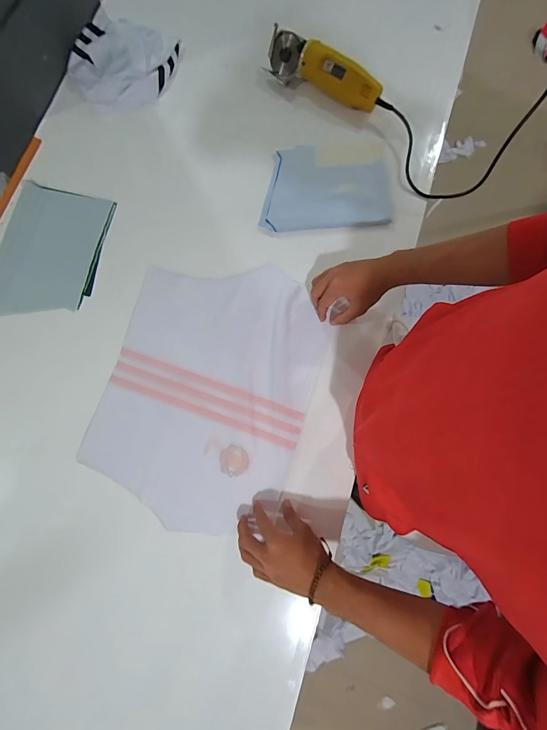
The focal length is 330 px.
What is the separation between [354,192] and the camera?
2.070ft

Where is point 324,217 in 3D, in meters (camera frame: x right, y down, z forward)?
(0.096, -0.278, 0.621)

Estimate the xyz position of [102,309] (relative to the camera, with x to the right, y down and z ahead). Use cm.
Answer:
(-31.8, -10.3, 61.1)

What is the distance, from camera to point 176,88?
26.90 inches

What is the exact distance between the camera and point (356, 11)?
0.76 meters

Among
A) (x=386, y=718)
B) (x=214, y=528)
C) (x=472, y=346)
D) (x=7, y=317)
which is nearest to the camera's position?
(x=472, y=346)

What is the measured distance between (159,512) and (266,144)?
0.71m

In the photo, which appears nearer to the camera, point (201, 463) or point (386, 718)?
point (201, 463)

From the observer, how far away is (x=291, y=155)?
0.66 meters

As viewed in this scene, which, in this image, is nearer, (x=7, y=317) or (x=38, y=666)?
(x=7, y=317)

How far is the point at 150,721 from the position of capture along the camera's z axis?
1.791 feet

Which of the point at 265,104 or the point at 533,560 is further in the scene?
the point at 265,104

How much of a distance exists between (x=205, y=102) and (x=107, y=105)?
0.640 ft

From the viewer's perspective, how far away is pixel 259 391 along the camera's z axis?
566 mm

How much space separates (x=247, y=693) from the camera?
1.950 ft

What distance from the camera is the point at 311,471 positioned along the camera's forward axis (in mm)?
546

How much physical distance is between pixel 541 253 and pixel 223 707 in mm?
853

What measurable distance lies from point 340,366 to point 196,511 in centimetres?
33.5

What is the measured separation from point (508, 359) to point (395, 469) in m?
0.18

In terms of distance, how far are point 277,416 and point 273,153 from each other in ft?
1.72

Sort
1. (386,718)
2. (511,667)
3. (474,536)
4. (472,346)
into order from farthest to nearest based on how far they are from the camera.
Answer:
(386,718) > (511,667) > (472,346) > (474,536)

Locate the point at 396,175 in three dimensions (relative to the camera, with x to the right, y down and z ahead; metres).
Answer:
(0.238, -0.368, 0.638)

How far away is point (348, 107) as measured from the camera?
2.185 feet
